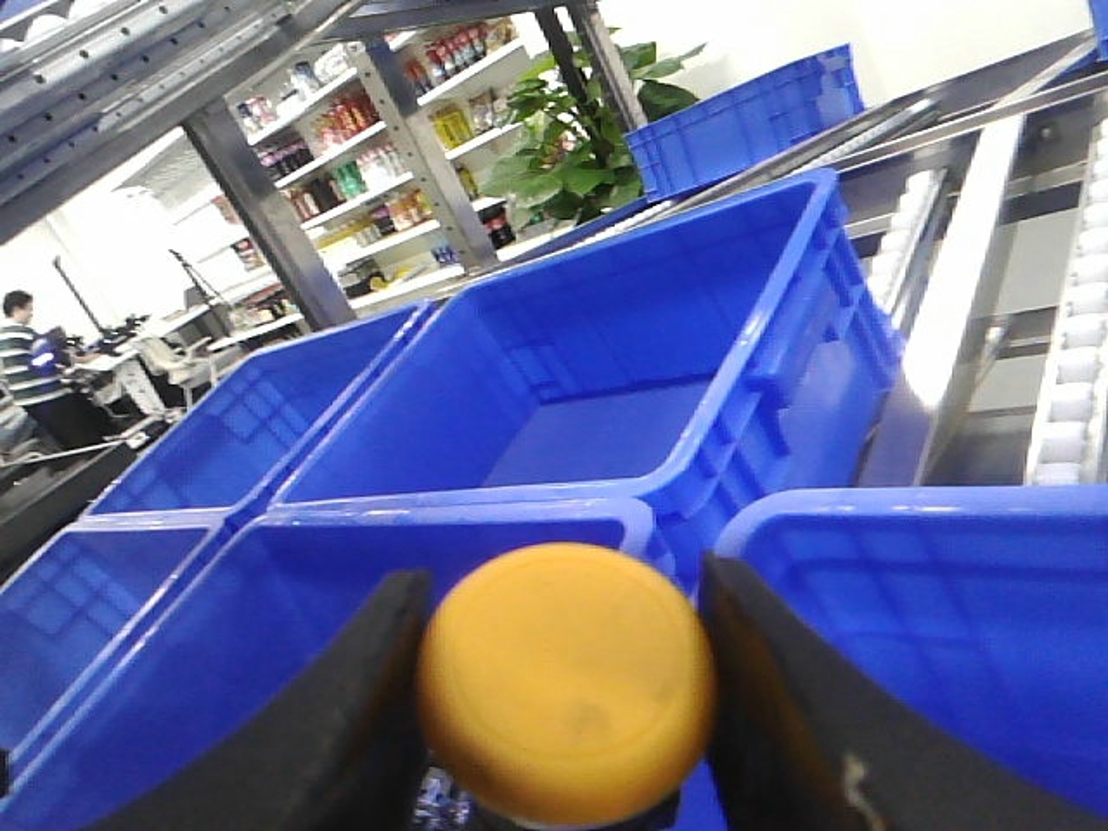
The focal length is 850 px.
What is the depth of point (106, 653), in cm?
65.5
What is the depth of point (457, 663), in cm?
9.6
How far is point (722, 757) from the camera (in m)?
0.104
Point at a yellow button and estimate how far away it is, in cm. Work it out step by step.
Location: (566, 682)
Edges: (418, 684), (714, 684)
Size in the image = 714 − 418 = 296 px
Real size ≈ 3.4 cm
Depth = focal length × real size / size in the image = 850 × 3.4 / 296 = 9.8 cm
